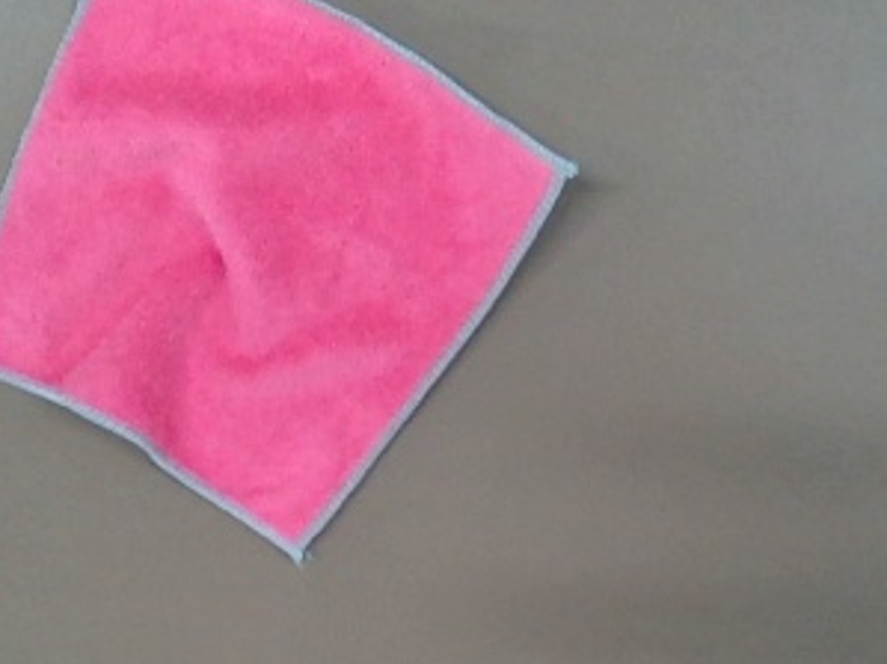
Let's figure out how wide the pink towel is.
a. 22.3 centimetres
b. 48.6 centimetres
a
